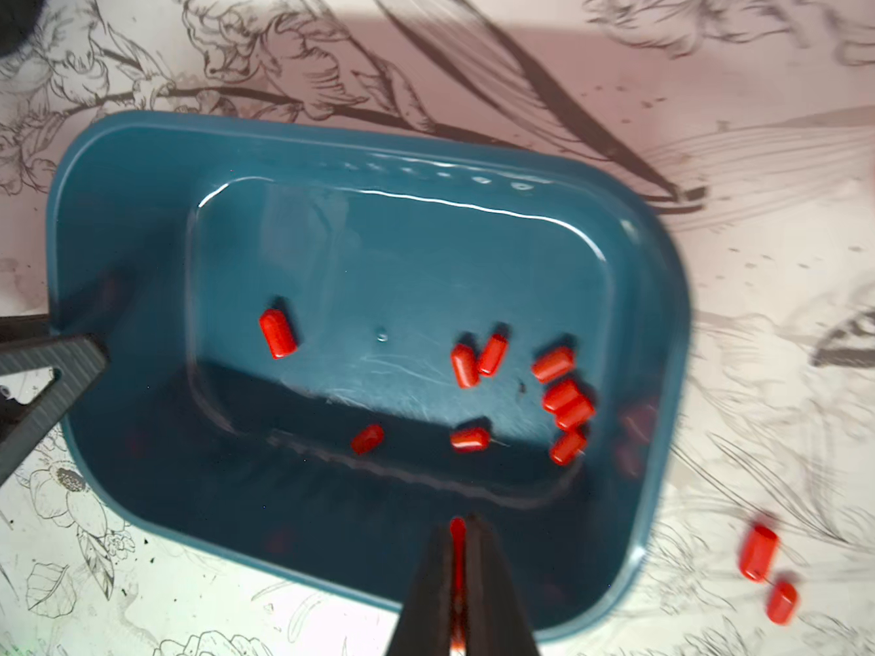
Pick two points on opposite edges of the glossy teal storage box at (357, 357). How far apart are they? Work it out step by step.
Real size ≈ 24.4 cm
Edge pixels: (49, 294), (673, 423)
Size in pixels = sqrt((673 - 49)^2 + (423 - 294)^2) = 637 px
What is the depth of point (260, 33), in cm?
21.4
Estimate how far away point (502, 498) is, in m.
0.221
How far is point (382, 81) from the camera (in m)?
0.205
